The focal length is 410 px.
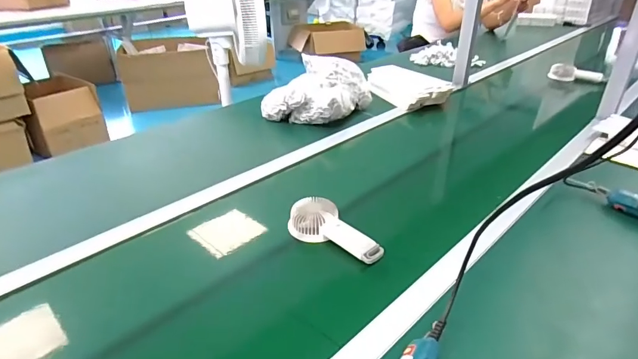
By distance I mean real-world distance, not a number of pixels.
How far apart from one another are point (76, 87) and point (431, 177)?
1.866 metres

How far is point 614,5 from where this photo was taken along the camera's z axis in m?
2.137

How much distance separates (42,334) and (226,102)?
1672 mm

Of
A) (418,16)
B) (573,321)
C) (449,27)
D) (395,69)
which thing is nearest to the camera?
(573,321)

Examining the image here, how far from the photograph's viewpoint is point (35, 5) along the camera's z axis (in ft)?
7.510

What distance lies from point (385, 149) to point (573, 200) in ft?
1.707

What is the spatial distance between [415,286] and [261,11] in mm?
927

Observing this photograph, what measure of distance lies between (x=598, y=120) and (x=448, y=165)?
497 mm

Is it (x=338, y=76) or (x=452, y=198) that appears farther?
(x=452, y=198)

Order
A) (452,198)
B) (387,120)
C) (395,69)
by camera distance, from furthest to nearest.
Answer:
(452,198)
(395,69)
(387,120)

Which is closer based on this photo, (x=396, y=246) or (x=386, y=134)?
(x=386, y=134)

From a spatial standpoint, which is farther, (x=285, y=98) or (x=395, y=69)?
(x=395, y=69)

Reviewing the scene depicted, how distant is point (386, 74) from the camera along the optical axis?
1.278 m

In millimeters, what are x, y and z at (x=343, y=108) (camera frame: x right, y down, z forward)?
(62, -181, 1060)

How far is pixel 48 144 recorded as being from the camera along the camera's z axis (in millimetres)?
2189

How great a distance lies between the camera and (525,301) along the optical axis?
1.892 feet

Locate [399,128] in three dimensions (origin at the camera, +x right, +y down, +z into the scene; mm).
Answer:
(226, -143, 1162)

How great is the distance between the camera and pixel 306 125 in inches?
43.98

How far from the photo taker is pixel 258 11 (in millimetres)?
1185

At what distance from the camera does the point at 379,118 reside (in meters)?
1.120

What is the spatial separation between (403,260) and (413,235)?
3.80 inches

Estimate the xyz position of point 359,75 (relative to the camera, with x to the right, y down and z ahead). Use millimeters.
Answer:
(111, -287, 1144)

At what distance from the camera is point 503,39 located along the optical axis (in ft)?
6.180
